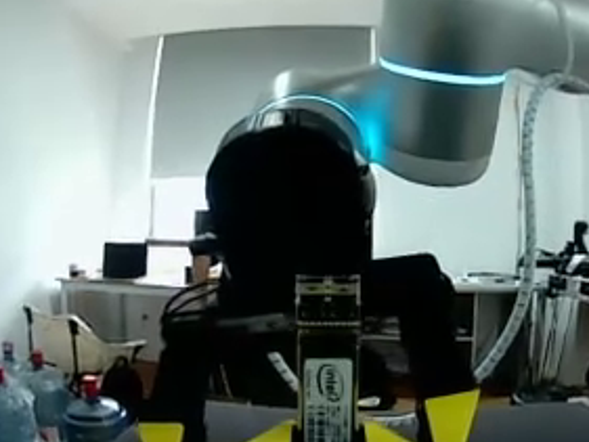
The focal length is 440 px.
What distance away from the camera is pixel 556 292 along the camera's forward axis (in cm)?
211.5

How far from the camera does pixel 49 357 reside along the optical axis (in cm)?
183.6

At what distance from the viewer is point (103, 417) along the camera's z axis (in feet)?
4.40

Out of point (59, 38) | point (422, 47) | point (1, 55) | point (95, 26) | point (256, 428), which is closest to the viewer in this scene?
point (422, 47)

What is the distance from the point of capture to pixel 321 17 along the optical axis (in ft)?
9.61

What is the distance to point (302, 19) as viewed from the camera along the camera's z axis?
2.97 metres

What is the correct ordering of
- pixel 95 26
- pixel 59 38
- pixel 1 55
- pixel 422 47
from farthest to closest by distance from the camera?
pixel 95 26, pixel 59 38, pixel 1 55, pixel 422 47

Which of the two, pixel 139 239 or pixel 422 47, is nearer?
pixel 422 47

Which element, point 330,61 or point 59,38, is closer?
point 59,38

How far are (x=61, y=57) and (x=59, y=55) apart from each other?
34 mm

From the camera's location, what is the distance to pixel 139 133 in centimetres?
321.4

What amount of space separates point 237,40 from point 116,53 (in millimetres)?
963

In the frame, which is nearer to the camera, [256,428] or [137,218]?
[256,428]

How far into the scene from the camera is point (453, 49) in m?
0.27

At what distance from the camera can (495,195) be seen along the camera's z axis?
2754 millimetres

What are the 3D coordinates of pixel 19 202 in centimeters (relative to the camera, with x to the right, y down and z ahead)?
(-156.6, -13.8, 216.5)

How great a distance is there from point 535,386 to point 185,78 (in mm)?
3039

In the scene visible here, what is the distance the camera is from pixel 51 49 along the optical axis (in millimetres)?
2318

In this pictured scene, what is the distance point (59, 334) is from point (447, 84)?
203.8cm

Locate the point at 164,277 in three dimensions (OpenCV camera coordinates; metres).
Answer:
(-0.833, 0.350, 2.718)

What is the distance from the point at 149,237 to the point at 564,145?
10.148ft

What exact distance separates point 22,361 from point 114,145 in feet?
5.91

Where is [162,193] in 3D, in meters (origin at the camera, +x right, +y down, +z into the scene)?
(-0.982, -0.212, 3.183)
